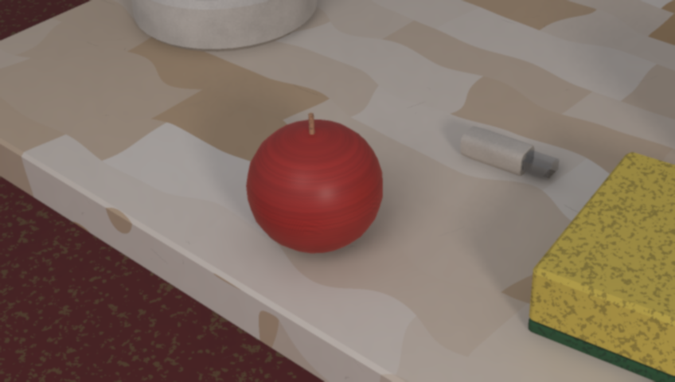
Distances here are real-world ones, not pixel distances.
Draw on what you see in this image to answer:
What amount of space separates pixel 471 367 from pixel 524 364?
2.3 cm

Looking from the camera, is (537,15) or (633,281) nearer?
(633,281)

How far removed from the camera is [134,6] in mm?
726

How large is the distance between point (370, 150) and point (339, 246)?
4.7cm

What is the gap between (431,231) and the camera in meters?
0.552

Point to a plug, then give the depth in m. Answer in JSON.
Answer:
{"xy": [507, 153], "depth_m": 0.582}

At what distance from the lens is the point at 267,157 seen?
516 millimetres

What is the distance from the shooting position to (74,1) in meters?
2.521

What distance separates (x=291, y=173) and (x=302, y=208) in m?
0.017

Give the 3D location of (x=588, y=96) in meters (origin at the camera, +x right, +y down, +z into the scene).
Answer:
(0.144, -0.054, 0.649)

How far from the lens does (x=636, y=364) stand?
46.7 cm

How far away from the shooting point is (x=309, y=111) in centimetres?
64.6

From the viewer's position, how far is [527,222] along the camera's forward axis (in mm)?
556

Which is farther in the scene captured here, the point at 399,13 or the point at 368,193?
the point at 399,13

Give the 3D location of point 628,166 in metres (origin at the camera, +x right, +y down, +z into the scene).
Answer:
(0.136, -0.011, 0.529)

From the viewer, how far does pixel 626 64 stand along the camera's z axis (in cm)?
67.6

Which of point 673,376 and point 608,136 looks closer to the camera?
point 673,376

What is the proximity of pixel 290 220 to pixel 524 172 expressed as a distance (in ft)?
0.462
